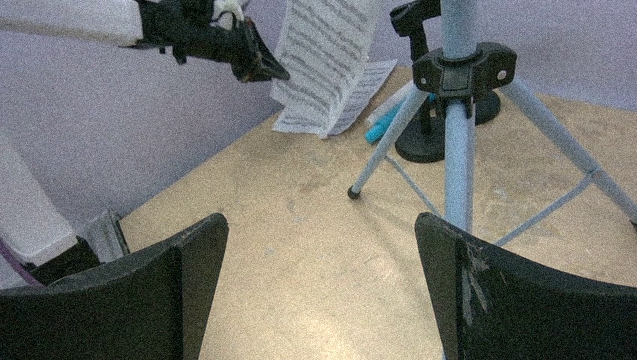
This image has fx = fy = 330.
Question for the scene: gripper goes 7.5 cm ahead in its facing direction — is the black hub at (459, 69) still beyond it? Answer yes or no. Yes.
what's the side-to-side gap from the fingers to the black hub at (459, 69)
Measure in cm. Right: 8.2 cm.
